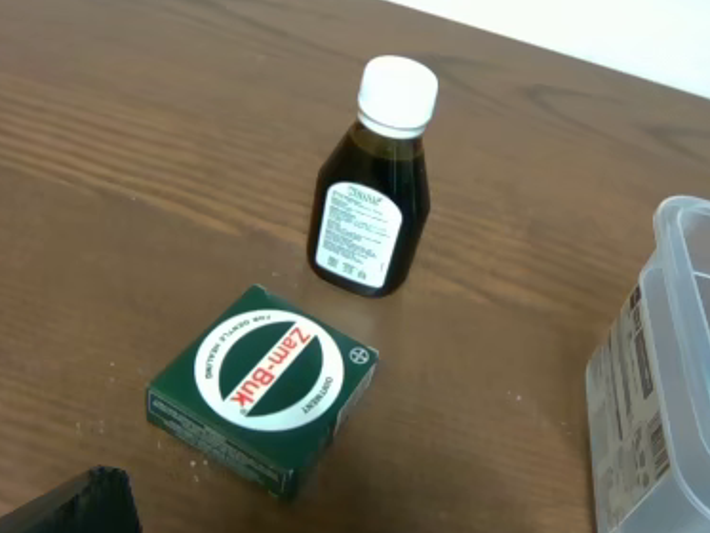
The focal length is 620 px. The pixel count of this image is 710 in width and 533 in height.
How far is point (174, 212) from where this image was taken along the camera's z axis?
12.95 inches

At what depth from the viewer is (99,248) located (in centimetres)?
30.4

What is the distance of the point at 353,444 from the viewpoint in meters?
0.25

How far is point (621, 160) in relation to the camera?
45.0 centimetres

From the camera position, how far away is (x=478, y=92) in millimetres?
482

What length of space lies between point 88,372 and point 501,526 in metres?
0.18

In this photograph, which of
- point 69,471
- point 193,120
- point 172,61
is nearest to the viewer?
point 69,471

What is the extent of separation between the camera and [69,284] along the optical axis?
0.938 feet

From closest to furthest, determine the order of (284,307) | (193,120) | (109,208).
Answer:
(284,307) → (109,208) → (193,120)

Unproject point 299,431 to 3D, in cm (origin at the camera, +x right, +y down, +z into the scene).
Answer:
(-2.0, 6.0, 22.7)

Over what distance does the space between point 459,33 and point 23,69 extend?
347 millimetres

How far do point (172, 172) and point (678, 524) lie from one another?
0.965 ft

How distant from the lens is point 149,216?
0.33 m

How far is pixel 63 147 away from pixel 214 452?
0.673ft

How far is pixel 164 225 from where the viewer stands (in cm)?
32.1

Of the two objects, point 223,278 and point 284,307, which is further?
point 223,278

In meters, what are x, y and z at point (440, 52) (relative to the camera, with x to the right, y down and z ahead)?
(0.073, -0.180, 0.519)

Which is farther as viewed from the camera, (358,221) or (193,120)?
(193,120)

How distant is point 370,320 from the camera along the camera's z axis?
30.0 cm

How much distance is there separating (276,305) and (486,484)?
114mm

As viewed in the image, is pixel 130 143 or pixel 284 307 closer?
pixel 284 307

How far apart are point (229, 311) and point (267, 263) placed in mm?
61

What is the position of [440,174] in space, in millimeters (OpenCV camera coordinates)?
(56, -59, 394)
